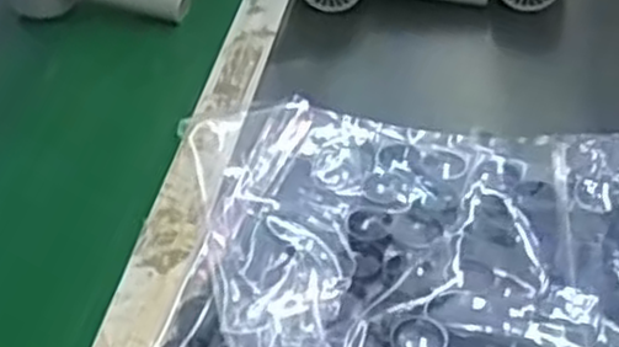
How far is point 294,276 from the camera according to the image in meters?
0.551

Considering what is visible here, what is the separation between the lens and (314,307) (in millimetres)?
535

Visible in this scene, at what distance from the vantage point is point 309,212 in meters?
0.590

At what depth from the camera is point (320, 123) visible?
652 mm

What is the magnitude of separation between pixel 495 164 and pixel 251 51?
237 millimetres

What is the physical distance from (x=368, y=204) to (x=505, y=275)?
0.099 meters

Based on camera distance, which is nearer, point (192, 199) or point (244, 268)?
point (244, 268)

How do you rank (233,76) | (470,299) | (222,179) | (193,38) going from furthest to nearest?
1. (193,38)
2. (233,76)
3. (222,179)
4. (470,299)

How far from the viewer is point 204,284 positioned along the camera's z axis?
1.803 feet

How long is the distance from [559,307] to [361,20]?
1.127 ft

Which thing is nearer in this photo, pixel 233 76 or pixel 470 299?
pixel 470 299

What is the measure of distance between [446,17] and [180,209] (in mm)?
300

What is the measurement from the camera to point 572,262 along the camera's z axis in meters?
0.547

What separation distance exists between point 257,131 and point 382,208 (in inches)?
4.44

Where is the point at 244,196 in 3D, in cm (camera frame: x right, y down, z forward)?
(-4.1, 1.4, 59.9)

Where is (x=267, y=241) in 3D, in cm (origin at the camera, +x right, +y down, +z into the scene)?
(-2.5, 4.0, 56.6)

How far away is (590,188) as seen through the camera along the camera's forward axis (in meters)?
0.586

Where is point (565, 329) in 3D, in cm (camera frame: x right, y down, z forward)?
(13.4, 8.2, 49.3)

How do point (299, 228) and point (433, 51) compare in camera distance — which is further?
point (433, 51)

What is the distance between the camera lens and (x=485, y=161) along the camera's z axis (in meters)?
0.621

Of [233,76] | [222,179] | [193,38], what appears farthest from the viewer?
[193,38]

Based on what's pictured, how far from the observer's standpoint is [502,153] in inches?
24.54

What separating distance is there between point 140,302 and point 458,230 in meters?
0.193
